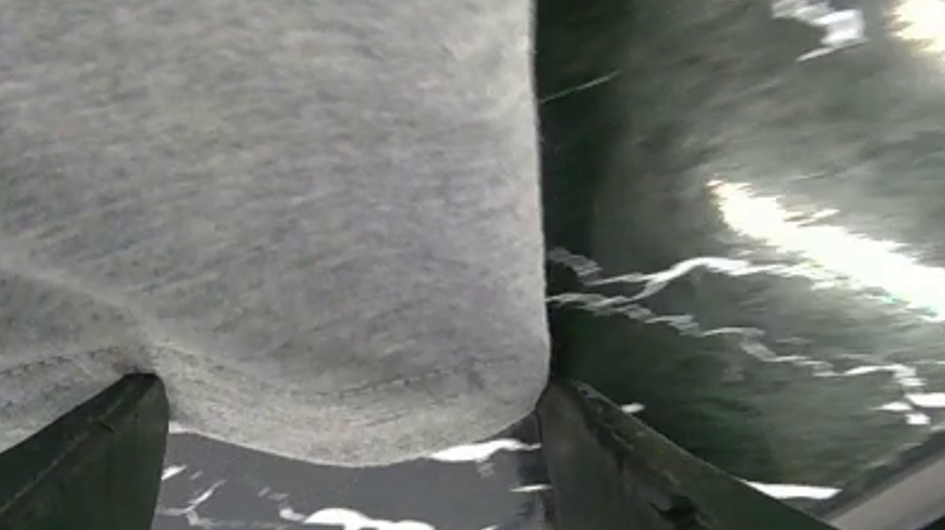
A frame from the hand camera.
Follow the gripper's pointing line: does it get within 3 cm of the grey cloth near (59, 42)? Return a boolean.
False

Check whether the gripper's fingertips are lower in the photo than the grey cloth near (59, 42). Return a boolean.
True.

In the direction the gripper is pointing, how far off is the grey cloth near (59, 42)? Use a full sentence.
Counting only the direction the gripper points, the grey cloth near (59, 42) is ahead of the jaw tips by 0.9 cm.

